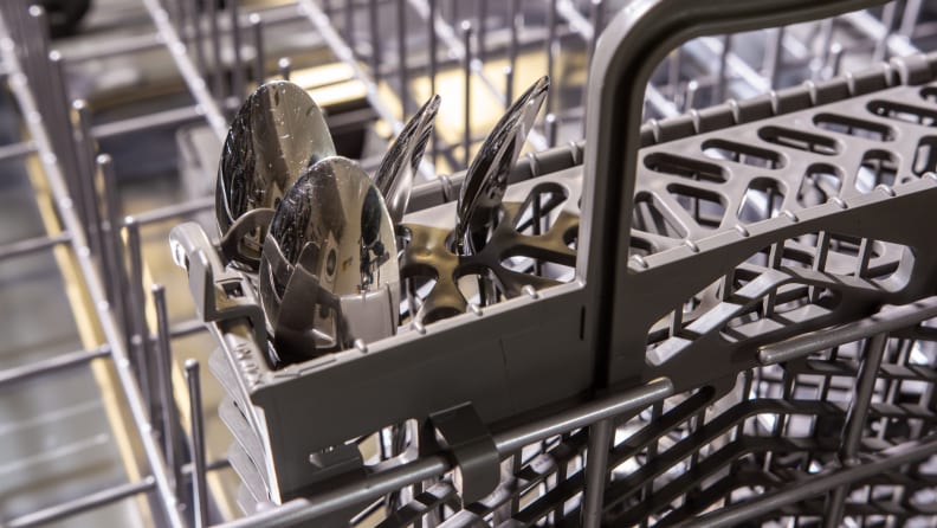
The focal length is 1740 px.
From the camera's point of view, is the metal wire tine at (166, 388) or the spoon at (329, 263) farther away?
Farther: the metal wire tine
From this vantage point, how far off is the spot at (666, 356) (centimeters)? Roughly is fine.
That's 55 cm.
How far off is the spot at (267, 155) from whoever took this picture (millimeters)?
Roughly 569 mm from the viewpoint.
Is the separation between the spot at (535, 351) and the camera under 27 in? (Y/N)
Y
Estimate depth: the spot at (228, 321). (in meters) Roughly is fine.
0.51 m or so.
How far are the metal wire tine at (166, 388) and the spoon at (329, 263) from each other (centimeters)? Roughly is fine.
About 11 cm, straight-line.
